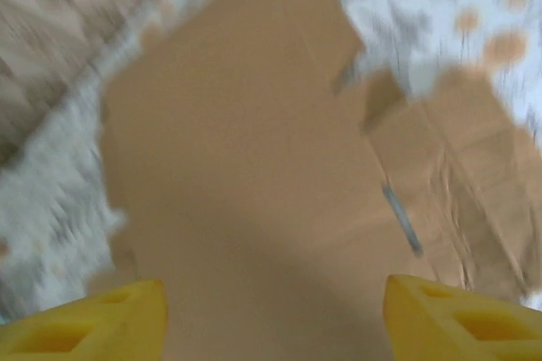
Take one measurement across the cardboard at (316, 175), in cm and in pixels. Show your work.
Actual span ≈ 37.5 cm
Opposite edges: (145, 277), (477, 80)
Span in pixels = √((477 − 145)² + (277 − 80)²) = 386 px
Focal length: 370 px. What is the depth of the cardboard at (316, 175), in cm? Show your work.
Distance from the camera = focal length × actual span / span in pixels = 370 × 37.5 / 386 = 35.9 cm
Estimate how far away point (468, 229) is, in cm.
26.1
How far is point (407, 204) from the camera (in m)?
0.290
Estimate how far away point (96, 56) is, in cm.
56.4
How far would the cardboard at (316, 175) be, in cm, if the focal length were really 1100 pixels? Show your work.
Distance from the camera = focal length × actual span / span in pixels = 1100 × 37.5 / 386 = 106.9 cm
